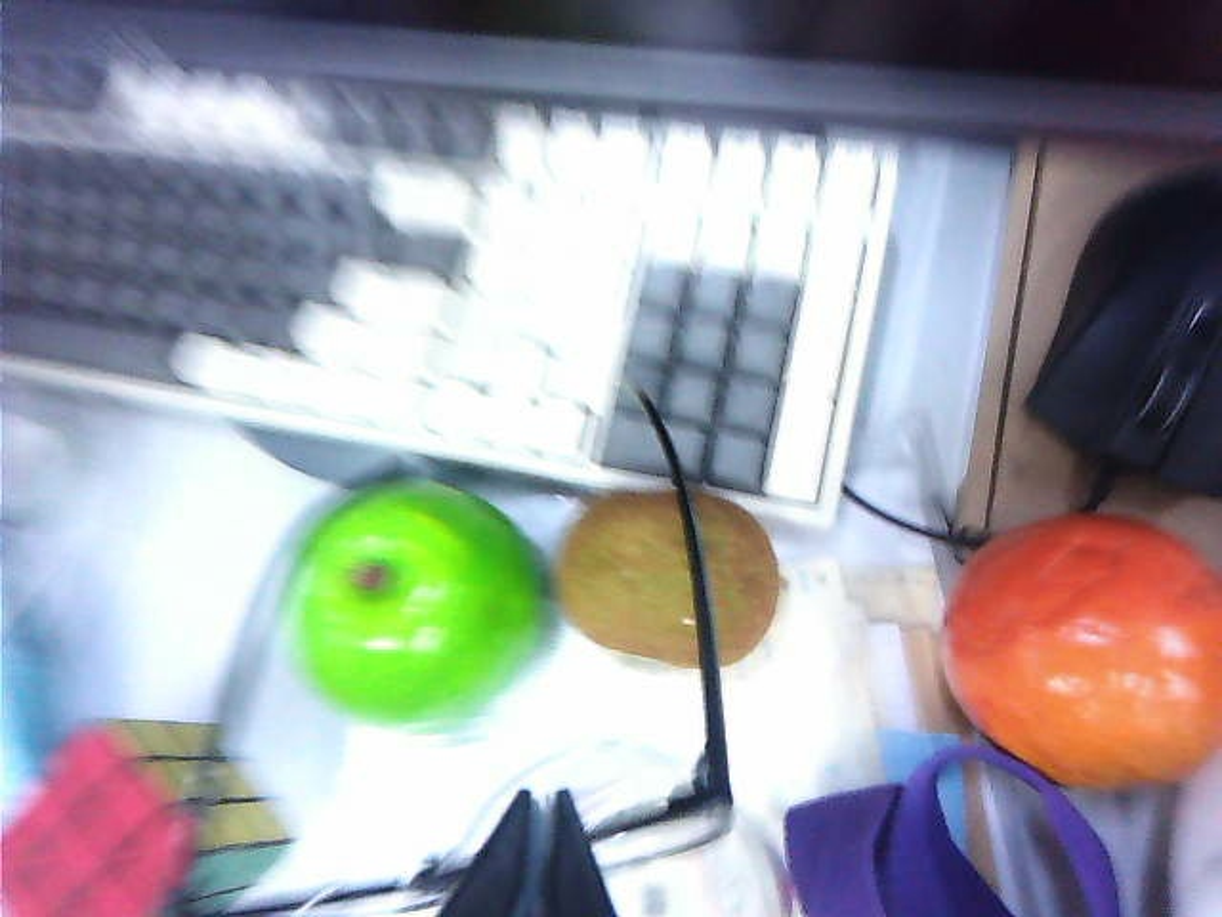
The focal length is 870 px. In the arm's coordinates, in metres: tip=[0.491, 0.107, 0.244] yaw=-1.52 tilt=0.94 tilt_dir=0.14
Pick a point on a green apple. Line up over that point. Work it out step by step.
Green apple: at (413, 597)
Where the gripper would land: (678, 803)
Gap right in the picture ≈ -0.071 m
Gap up in the picture ≈ 0.053 m
Picture right, in the arm's axes = (cos(yaw), sin(yaw)) = (cos(-1.52), sin(-1.52)) = (0.051, -0.999)
Picture up, in the arm's axes = (-sin(yaw), cos(yaw)) = (0.999, 0.051)
Move = gap right × picture right + gap up × picture up = -0.071 × (0.051, -0.999) + 0.053 × (0.999, 0.051) = (0.049, 0.074) m
Goal = tip + move = (0.491, 0.107) + (0.049, 0.074) = (0.540, 0.181) m
Distance to move = √(0.049² + 0.074²) = 0.089 m
Lined up already (within 0.02 m)? 0.089 ≥ 0.02, so no
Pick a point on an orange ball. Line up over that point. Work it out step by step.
Orange ball: at (1083, 619)
Where the gripper would land: (678, 803)
Gap right in the picture ≈ 0.107 m
Gap up in the picture ≈ 0.045 m
Picture right, in the arm's axes = (cos(yaw), sin(yaw)) = (cos(-1.52), sin(-1.52)) = (0.051, -0.999)
Picture up, in the arm's axes = (-sin(yaw), cos(yaw)) = (0.999, 0.051)
Move = gap right × picture right + gap up × picture up = 0.107 × (0.051, -0.999) + 0.045 × (0.999, 0.051) = (0.050, -0.105) m
Goal = tip + move = (0.491, 0.107) + (0.050, -0.105) = (0.541, 0.002) m
Distance to move = √(0.050² + (-0.105)²) = 0.116 m
Lined up already (within 0.02 m)? 0.116 ≥ 0.02, so no
